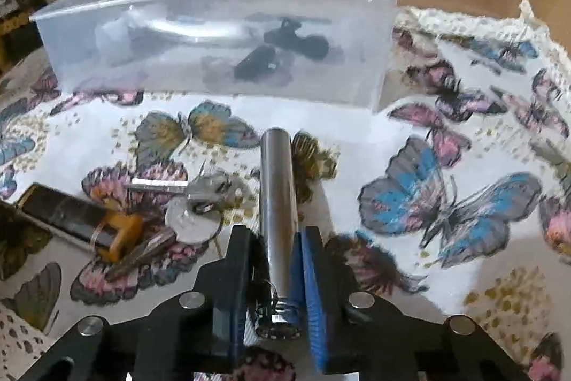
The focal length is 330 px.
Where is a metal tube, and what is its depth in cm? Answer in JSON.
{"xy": [279, 311], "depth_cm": 9.5}
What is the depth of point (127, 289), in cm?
11.8
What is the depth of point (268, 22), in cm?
17.6
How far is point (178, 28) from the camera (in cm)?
18.6
